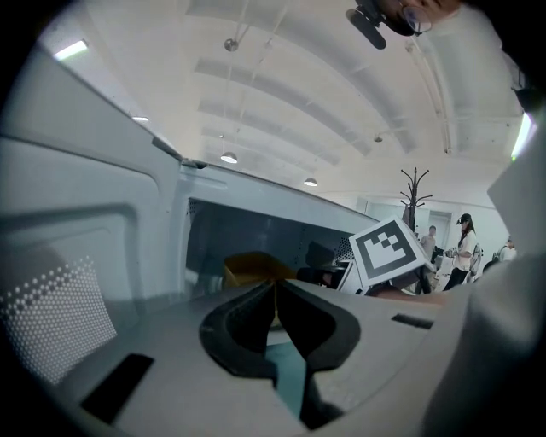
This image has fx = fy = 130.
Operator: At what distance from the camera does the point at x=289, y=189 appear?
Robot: 5 in
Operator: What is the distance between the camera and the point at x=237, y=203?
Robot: 5 in
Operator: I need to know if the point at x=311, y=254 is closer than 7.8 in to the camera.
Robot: No
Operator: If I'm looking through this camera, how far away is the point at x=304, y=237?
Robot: 16 in
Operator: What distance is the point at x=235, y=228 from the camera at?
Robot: 15 in
